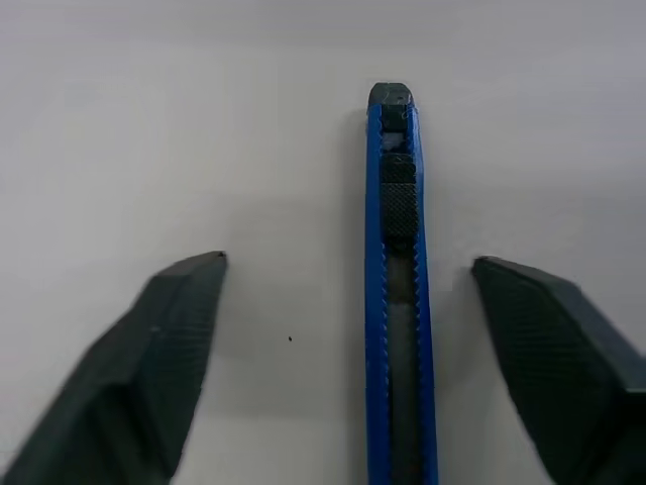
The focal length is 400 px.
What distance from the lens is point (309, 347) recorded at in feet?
0.34

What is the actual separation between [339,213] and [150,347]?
0.07m

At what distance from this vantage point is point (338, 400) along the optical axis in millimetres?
99

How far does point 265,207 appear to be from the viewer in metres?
0.12

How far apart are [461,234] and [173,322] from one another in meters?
0.08

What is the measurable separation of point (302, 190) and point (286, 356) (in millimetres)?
49

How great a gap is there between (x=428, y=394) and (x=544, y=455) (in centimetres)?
2.3

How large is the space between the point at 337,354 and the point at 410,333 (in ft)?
0.07

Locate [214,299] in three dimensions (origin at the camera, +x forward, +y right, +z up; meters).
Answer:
(0.090, -0.025, -0.013)

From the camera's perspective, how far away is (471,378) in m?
0.10

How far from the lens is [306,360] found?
0.336 ft

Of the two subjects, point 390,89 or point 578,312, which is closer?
point 578,312

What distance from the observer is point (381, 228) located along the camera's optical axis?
0.10 meters

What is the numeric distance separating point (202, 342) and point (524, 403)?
0.210 ft

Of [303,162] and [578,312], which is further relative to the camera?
[303,162]

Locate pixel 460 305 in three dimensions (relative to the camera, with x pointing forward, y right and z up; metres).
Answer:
(0.107, 0.037, -0.017)

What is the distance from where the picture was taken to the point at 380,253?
0.10 metres

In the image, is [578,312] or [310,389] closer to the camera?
[578,312]

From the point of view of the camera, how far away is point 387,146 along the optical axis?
110 mm

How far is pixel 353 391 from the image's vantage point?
10.0 centimetres

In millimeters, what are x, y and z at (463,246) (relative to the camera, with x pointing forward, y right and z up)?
(113, 40, -1)
